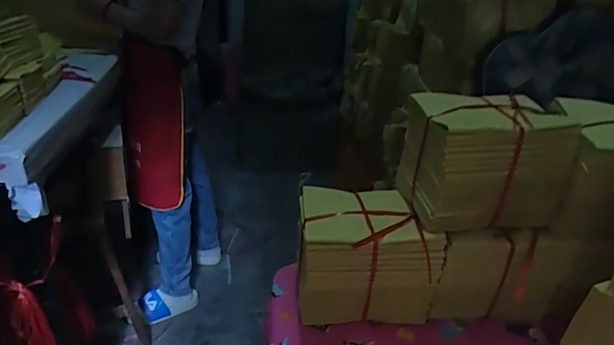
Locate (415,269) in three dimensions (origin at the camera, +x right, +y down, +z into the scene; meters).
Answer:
(0.128, 0.114, 0.566)

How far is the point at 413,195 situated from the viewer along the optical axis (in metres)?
0.577

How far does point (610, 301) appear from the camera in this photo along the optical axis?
0.468 m

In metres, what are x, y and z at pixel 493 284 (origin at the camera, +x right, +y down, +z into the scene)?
(0.230, 0.138, 0.591)

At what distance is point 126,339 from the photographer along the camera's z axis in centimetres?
148.0

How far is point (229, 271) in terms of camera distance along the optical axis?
1.831 m

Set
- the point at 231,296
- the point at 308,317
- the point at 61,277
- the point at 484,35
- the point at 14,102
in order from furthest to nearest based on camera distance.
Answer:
the point at 231,296 > the point at 61,277 > the point at 484,35 > the point at 14,102 > the point at 308,317

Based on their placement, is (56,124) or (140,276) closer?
(56,124)

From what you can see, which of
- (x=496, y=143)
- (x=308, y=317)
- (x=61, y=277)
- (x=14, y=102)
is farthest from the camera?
(x=61, y=277)

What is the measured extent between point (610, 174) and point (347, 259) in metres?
0.301

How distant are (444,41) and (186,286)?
3.526 feet

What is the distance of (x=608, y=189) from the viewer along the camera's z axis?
530mm

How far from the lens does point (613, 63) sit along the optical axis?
47.77 inches

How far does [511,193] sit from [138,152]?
1.156m

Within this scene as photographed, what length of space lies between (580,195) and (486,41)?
75.6 centimetres

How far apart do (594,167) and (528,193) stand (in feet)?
0.242

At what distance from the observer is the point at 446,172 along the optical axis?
51.1 cm

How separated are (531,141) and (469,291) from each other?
20.0 cm

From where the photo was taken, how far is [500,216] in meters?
0.571

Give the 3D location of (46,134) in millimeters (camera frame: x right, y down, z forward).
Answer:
(-538, -79, 992)

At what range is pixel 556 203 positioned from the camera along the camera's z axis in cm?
57.1

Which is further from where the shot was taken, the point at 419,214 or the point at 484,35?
the point at 484,35

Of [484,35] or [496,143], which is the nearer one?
[496,143]
